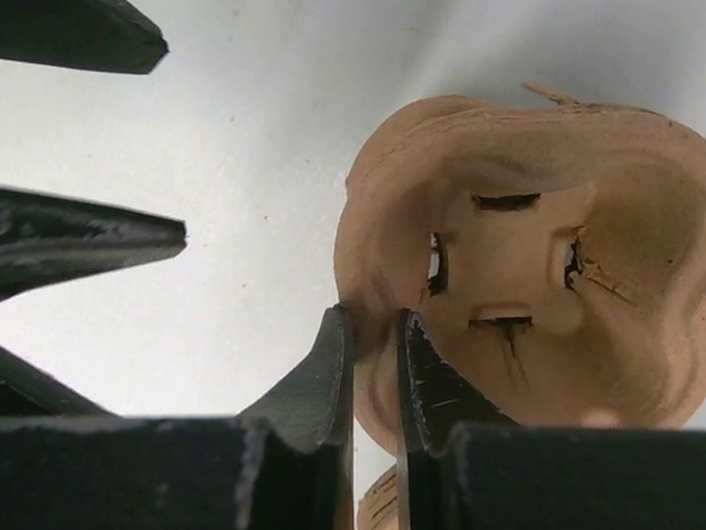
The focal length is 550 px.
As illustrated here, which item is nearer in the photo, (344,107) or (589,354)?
(589,354)

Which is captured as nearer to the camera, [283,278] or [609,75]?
[609,75]

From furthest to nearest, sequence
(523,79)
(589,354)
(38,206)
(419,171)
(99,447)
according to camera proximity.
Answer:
(523,79), (589,354), (419,171), (38,206), (99,447)

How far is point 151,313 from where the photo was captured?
261 mm

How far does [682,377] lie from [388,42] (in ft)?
0.493

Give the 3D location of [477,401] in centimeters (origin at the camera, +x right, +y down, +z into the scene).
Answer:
(1.9, 2.1, 8.4)

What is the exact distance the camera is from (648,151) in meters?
0.129

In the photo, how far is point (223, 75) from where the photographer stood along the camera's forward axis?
0.221m

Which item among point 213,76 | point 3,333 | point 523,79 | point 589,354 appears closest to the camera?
point 589,354

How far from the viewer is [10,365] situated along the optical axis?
0.292 meters

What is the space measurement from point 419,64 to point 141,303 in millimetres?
165

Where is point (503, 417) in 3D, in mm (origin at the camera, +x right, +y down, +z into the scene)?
(21, 21, 76)

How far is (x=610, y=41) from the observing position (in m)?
0.187

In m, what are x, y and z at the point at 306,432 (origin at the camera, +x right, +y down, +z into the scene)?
(-0.006, 0.021, 0.071)

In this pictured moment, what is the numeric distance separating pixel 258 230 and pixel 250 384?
2.93 inches

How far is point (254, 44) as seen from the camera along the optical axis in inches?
8.46

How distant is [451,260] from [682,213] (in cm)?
6.8

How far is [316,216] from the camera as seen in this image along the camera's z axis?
0.229 m

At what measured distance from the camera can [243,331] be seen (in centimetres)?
25.2

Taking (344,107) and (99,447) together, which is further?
(344,107)

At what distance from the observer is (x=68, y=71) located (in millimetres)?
236

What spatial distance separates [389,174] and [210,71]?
125 mm

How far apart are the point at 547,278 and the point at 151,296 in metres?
0.176
